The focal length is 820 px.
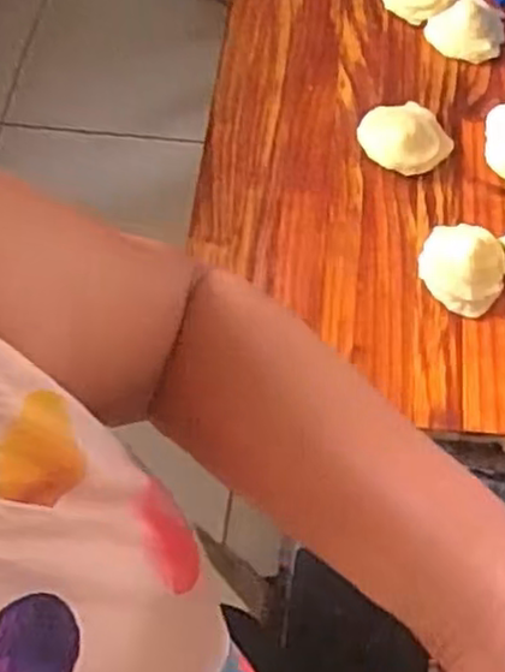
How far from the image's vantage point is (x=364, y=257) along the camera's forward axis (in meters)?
0.751

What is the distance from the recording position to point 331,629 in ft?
2.219

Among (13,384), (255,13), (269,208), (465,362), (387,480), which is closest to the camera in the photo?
(13,384)

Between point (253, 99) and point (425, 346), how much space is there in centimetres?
30.9

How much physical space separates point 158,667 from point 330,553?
7.3cm

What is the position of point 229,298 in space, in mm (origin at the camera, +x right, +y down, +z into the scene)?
(-10, -17, 366)

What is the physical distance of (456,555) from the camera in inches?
10.78

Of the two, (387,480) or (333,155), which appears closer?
(387,480)

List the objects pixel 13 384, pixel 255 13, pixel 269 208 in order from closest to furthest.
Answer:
pixel 13 384 < pixel 269 208 < pixel 255 13

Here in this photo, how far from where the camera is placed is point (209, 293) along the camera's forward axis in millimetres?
371

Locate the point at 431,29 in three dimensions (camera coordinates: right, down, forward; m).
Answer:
(0.189, -0.325, 0.831)

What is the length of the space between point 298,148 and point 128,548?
1.857ft

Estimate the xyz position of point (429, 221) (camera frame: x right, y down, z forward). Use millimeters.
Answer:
(169, -108, 759)

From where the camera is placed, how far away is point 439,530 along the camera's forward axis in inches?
11.09

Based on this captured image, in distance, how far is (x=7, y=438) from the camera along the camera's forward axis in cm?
26.2

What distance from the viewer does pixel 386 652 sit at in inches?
25.96

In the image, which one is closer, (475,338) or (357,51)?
(475,338)

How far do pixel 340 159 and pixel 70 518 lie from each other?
56.7cm

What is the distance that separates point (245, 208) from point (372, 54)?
22.9cm

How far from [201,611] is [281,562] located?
36.3cm

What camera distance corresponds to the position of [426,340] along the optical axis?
28.19 inches

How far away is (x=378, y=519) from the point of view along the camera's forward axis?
0.300 m
